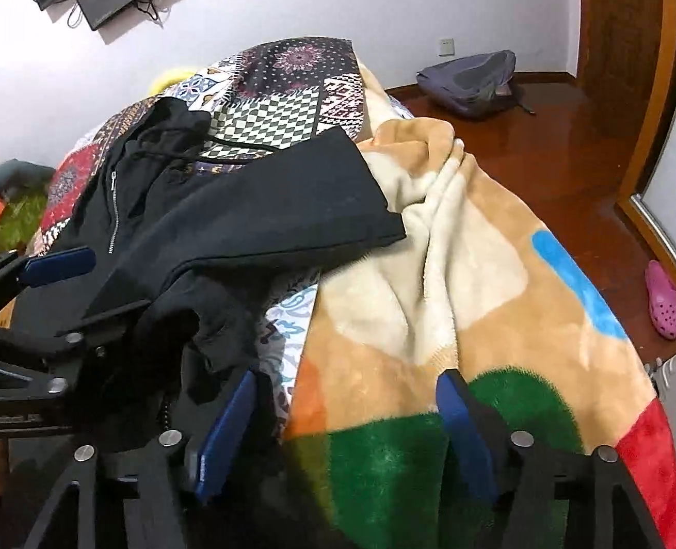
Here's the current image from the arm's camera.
Which object has the greater depth, the spot at pixel column 479, row 237 or the spot at pixel column 213, row 319? spot at pixel column 479, row 237
Tell me how far into the scene the spot at pixel column 608, row 192 sits, measured from the camera. [m] Roughly is fine. Number only. 0.84
Work out how far the spot at pixel column 479, row 237 is from the spot at pixel column 266, row 365. [m] Roughly is fine. Number only. 0.16
For this image, determine the depth of the spot at pixel column 411, row 132. [m] Roughly is fine. Number only. 0.29
